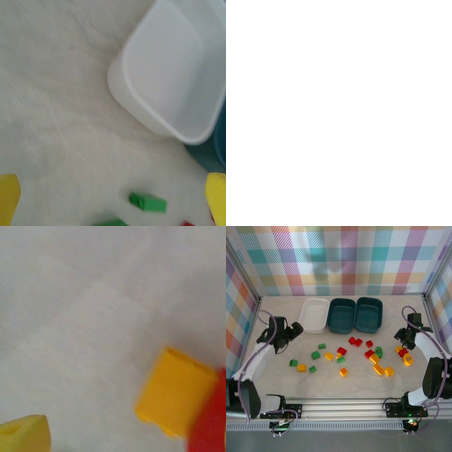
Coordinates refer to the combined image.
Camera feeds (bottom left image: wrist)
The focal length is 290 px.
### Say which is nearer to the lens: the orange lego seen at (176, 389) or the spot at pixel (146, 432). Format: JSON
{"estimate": "orange lego seen at (176, 389)"}

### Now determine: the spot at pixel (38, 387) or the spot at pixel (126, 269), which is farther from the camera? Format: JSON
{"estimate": "spot at pixel (38, 387)"}

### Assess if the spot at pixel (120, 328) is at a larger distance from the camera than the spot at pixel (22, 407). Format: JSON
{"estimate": false}

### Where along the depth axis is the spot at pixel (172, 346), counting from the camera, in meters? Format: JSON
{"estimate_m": 0.164}

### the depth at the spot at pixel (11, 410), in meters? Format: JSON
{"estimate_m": 0.205}

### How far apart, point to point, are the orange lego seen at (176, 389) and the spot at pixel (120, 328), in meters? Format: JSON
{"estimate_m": 0.048}

